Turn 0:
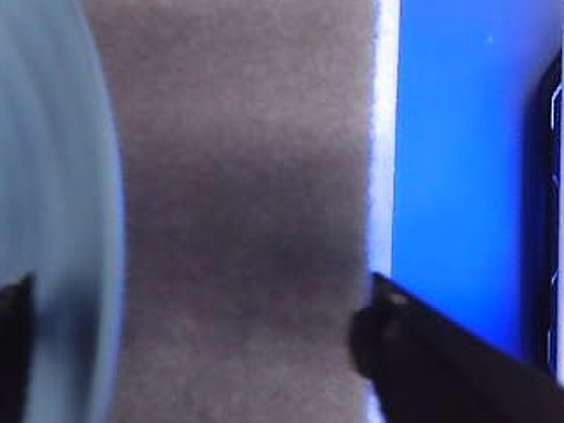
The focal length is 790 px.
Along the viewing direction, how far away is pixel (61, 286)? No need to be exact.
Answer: approximately 0.14m
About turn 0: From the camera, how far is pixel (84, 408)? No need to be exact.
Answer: approximately 0.13m
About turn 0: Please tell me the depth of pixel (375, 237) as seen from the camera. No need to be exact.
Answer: approximately 0.25m
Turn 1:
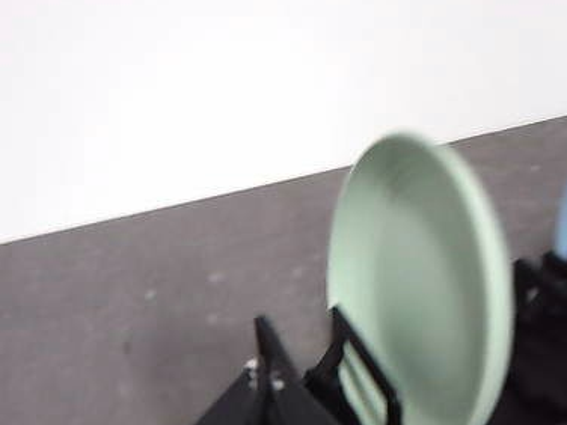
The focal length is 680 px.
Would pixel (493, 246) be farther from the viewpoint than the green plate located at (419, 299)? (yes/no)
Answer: no
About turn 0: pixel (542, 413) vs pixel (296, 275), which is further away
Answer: pixel (296, 275)
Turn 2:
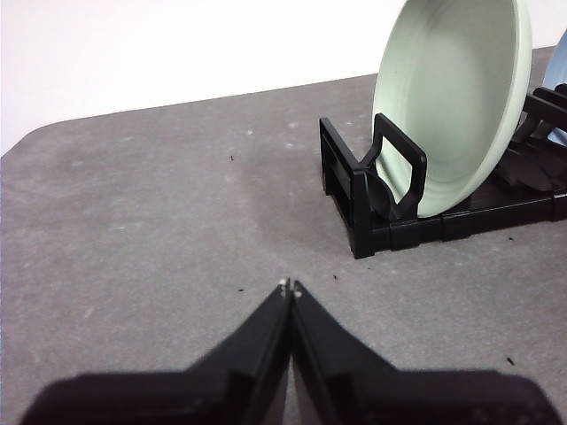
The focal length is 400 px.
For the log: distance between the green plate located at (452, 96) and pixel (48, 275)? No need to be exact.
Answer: approximately 0.37m
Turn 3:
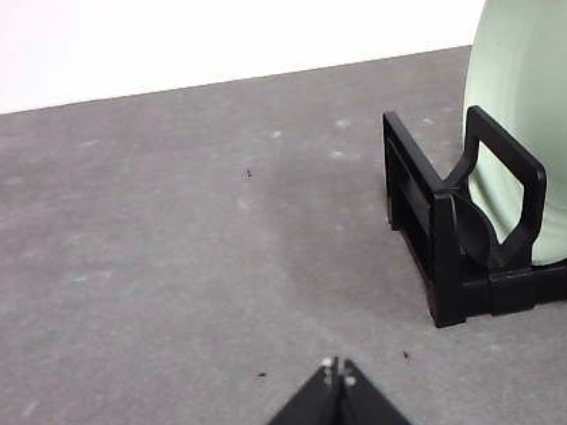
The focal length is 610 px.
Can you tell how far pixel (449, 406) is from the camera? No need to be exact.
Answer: approximately 0.26m
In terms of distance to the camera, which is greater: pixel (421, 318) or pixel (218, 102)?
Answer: pixel (218, 102)
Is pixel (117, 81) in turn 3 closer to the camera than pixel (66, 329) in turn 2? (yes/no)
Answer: no
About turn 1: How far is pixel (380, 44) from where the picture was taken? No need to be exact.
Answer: approximately 0.82m
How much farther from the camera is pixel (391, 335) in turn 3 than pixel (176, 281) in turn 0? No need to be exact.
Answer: 0.05m
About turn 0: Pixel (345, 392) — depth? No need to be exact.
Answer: approximately 0.25m
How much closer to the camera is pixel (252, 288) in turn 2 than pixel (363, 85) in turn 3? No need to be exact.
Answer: 0.36m
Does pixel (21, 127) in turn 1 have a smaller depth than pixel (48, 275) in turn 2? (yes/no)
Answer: no
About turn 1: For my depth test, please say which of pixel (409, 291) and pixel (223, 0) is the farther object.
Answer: pixel (223, 0)
